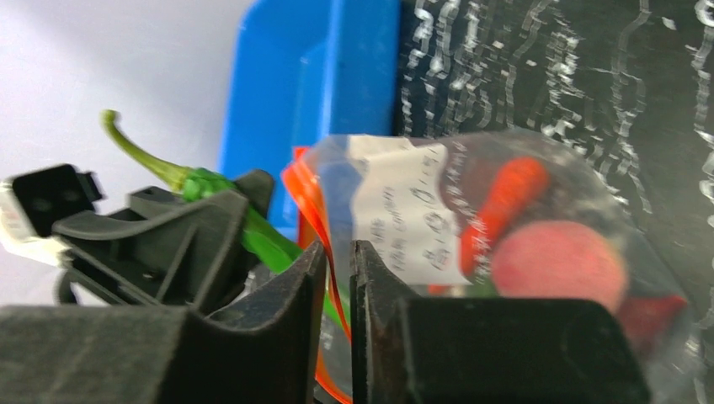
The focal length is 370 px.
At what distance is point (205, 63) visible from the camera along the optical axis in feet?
2.291

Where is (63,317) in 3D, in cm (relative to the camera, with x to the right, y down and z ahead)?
(-2.7, 1.0, 3.4)

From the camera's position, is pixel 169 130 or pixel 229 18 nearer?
pixel 169 130

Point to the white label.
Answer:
[402, 209]

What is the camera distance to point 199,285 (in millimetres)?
201

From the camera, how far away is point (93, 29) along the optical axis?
586 millimetres

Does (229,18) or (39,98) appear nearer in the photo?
(39,98)

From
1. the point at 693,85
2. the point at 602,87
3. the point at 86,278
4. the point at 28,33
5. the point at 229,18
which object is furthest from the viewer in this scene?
the point at 229,18

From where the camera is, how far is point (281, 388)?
63mm

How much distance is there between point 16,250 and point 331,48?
313 mm

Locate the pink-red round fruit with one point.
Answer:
[560, 265]

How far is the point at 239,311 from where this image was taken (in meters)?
0.079

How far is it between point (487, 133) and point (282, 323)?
0.345 metres

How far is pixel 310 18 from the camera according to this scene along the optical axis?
1.930 ft

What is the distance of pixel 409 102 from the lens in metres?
0.463

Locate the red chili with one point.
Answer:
(503, 204)

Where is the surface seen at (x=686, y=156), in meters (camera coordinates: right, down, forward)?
(0.228, -0.034, 0.250)

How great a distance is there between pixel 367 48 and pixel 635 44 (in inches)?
10.40

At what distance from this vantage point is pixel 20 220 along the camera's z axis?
220 millimetres

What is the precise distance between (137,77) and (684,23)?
72.3 centimetres
